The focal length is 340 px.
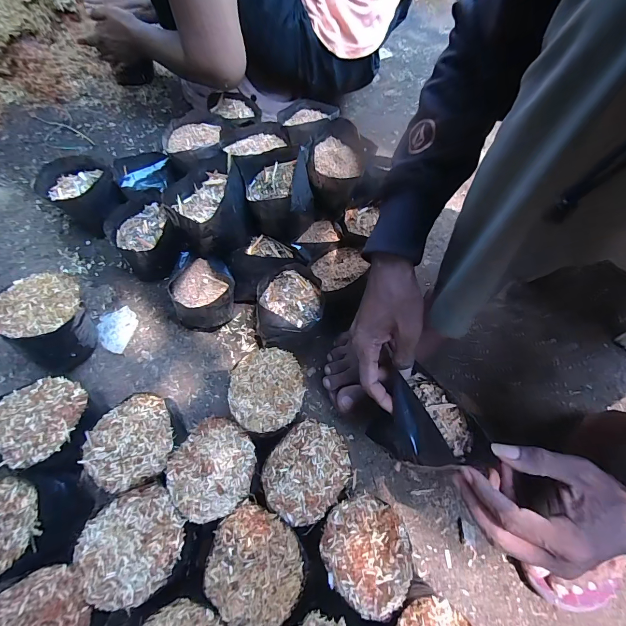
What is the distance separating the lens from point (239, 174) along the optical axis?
457mm

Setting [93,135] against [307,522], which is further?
[93,135]

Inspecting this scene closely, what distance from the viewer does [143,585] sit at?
0.30 meters

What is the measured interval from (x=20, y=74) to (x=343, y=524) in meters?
1.06

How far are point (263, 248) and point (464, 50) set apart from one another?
0.32 meters

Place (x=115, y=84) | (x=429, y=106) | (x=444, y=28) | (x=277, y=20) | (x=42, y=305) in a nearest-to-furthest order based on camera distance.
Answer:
(x=429, y=106)
(x=42, y=305)
(x=277, y=20)
(x=115, y=84)
(x=444, y=28)

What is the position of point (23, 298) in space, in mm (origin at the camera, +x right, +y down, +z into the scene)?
(-350, -17, 417)

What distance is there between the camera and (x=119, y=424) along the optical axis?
369mm

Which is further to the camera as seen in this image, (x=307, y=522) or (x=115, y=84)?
(x=115, y=84)

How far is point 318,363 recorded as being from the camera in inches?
20.38

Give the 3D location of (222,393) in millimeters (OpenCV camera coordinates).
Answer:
(-129, 115, 491)

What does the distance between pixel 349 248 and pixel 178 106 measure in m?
0.56

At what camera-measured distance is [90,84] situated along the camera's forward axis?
777mm

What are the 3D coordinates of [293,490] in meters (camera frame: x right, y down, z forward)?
(-0.020, 0.182, 0.354)

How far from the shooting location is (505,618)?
40.8 centimetres

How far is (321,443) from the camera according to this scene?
375 mm

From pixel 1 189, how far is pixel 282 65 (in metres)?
0.55

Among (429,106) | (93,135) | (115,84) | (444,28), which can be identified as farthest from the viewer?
(444,28)

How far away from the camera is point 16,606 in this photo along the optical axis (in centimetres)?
28.6

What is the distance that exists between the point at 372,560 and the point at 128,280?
513 mm

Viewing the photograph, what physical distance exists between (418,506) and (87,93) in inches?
40.50

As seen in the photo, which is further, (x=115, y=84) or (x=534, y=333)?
(x=115, y=84)

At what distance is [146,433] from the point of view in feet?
1.21
